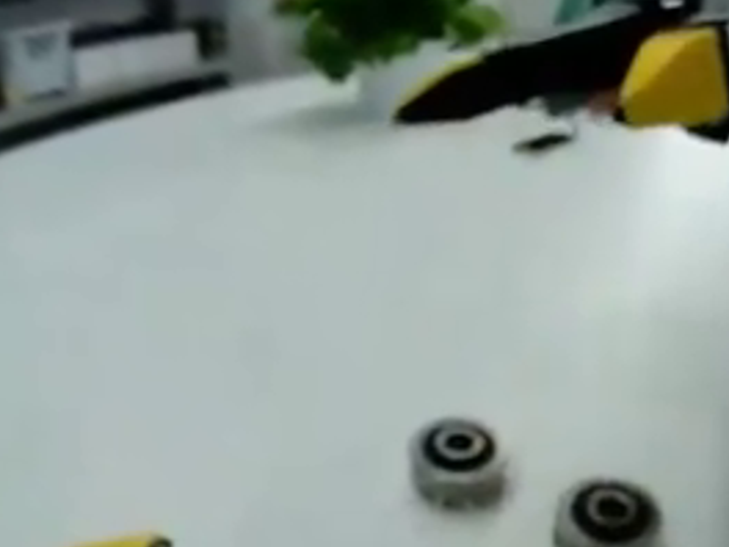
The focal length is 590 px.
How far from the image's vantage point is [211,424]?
284mm

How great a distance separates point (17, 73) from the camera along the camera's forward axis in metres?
1.941

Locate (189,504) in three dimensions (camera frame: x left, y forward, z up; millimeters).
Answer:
(80, 236, -98)

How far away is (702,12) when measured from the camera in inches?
7.56

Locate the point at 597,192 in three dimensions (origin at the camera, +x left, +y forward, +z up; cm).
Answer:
(-24.0, 57.2, 8.6)

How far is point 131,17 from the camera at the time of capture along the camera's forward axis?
2.533 meters

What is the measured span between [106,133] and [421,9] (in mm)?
612

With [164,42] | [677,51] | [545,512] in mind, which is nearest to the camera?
[677,51]

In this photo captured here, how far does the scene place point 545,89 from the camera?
0.877 feet

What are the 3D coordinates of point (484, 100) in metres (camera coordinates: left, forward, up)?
(-0.056, 0.272, 0.084)

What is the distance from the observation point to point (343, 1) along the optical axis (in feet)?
2.672

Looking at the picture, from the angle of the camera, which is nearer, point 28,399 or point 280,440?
point 280,440

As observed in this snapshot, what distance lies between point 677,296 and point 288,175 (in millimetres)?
445

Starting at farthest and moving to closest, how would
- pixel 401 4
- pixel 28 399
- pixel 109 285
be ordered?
pixel 401 4 > pixel 109 285 > pixel 28 399

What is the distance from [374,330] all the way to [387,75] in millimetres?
624

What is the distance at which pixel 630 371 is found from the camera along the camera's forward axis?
299 mm

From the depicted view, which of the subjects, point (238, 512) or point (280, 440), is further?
point (280, 440)

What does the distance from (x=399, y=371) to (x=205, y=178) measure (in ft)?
1.484

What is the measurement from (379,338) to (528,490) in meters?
0.142

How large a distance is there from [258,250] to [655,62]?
14.12 inches

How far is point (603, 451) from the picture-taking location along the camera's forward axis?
247 millimetres

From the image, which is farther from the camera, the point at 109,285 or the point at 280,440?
the point at 109,285

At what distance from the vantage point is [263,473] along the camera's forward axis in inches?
9.93
